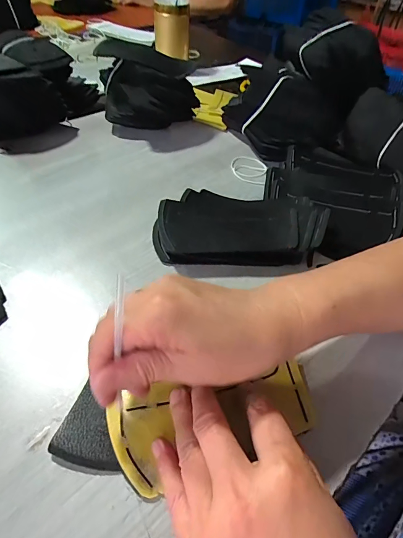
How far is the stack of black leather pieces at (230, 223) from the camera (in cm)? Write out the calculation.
Edge pixels: (152, 228), (325, 230)
Physical span ~ 18.8 cm
Apparent span = sqrt((325 - 152)**2 + (230 - 228)**2) = 173 px
Focal length ~ 340 px
Depth = focal length * physical span / apparent span = 340 * 18.8 / 173 = 36.9 cm
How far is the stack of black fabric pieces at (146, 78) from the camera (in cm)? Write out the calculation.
Edge pixels: (100, 70), (194, 70)
Physical span ~ 14.3 cm
Apparent span = 194 - 100 = 94 px
Depth = focal length * physical span / apparent span = 340 * 14.3 / 94 = 51.7 cm
